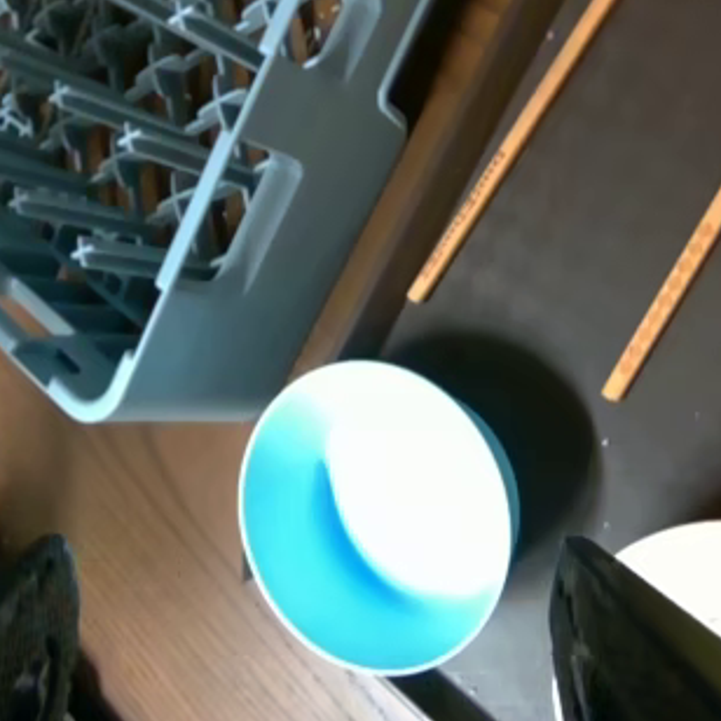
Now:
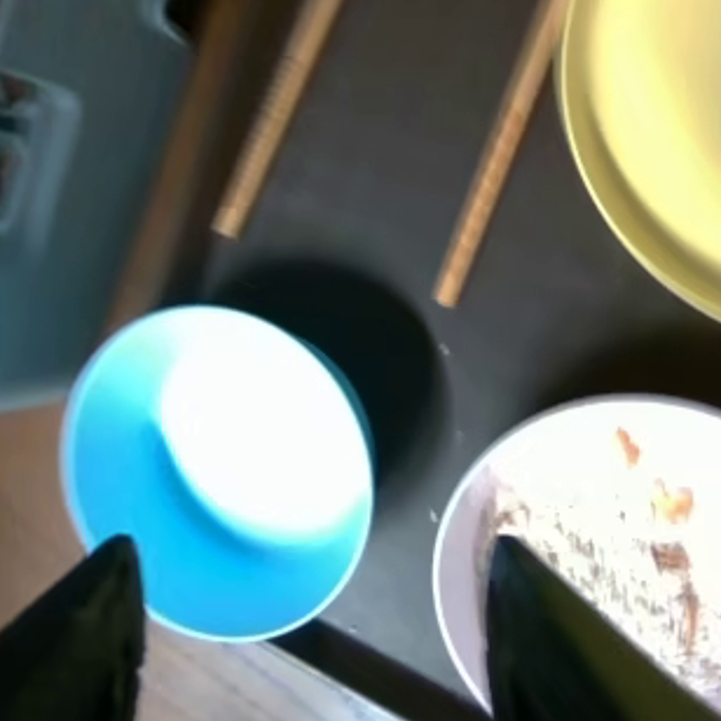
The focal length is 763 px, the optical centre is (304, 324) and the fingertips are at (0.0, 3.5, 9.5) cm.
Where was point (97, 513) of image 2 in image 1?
[258, 531]
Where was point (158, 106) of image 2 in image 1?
[369, 177]
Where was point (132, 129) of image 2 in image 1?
[344, 195]
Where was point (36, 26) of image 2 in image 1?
[278, 104]
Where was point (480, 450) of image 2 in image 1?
[626, 545]
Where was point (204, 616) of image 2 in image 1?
[335, 641]
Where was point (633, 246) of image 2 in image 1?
out of view
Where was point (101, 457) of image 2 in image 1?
[272, 481]
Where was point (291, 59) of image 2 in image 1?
[496, 150]
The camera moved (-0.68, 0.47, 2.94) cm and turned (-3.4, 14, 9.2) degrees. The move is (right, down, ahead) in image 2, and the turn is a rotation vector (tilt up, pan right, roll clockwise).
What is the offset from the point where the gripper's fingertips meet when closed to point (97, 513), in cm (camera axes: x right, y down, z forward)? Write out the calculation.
In image 1: (258, 531)
Lens distortion: small
With the camera's turn undone = (258, 531) rotated by (3.4, -14, -9.2) degrees = (99, 510)
Parallax in y = 510 - 513 = -3 px, too small to triangulate
Depth ~ 29.2 cm
Right of the camera = (x - centre x) * depth / focal length = (97 - 304) * 29.2 / 763 = -7.9 cm
Down from the camera = (y - centre y) * depth / focal length = (513 - 324) * 29.2 / 763 = 7.2 cm
From the fingertips = (right, down, depth) - fingertips = (-7.9, 7.2, 29.2) - (0.0, 3.5, 9.5) = (-7.9, 3.7, 19.7) cm
Would closing now pinch that exact spot? no
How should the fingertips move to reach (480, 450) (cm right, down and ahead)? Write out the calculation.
In image 1: (626, 545)
Lens distortion: small
With the camera's turn undone = (626, 545) rotated by (3.4, -14, -9.2) degrees = (446, 448)
Parallax in x = 446 - 480 = -34 px
Pixels from centre = 446 - 304 = 142 px
Depth = (focal length * move right - pixels from centre * move ahead) / parallax = (763 * (-0.68) - 142 * 2.94) / (-34) = (-518.84 - 417.48) / (-34) = -936.32 / (-34) = 27.5 cm
Right of the camera = (x - centre x) * depth / focal length = (480 - 304) * 27.5 / 763 = 6.3 cm
Down from the camera = (y - centre y) * depth / focal length = (450 - 324) * 27.5 / 763 = 4.5 cm
From the fingertips = (right, down, depth) - fingertips = (6.3, 4.5, 27.5) - (0.0, 3.5, 9.5) = (6.3, 1.0, 18.0) cm
Would closing now pinch that exact spot? no
